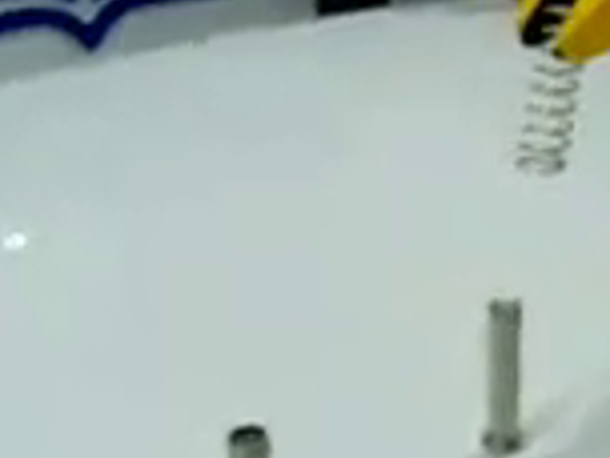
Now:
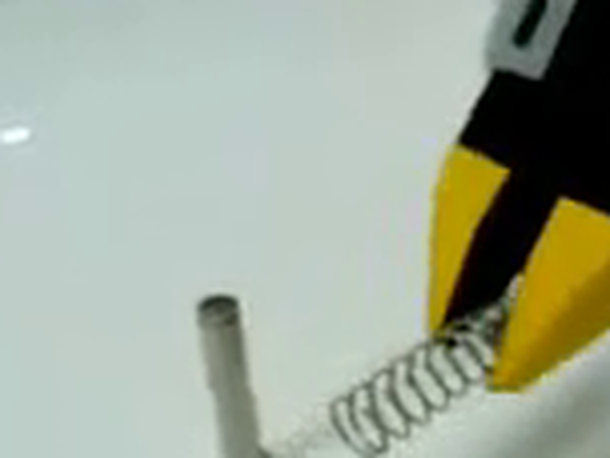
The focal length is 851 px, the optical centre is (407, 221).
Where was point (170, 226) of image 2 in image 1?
[182, 335]
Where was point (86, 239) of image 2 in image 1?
[100, 347]
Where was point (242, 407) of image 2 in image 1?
out of view
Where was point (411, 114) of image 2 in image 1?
[410, 216]
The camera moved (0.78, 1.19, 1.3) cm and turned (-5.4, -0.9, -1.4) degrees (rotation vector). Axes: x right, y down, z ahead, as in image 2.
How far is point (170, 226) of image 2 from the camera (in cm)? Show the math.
Match in image 1: (182, 335)
Lens distortion: too large to triangulate
Depth by eye ~ 37.8 cm
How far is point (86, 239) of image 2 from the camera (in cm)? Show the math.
Match in image 1: (100, 347)
Lens distortion: too large to triangulate
Depth by eye ~ 36.8 cm
